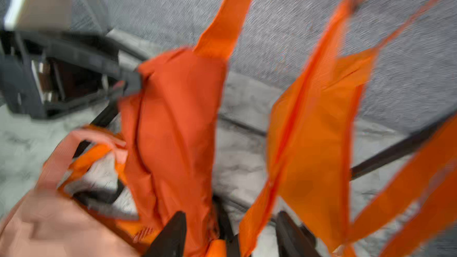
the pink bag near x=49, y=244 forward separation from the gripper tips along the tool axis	9.7 cm.
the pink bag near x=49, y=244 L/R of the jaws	Left.
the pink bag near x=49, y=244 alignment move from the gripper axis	28.0 cm left and 18.6 cm down.
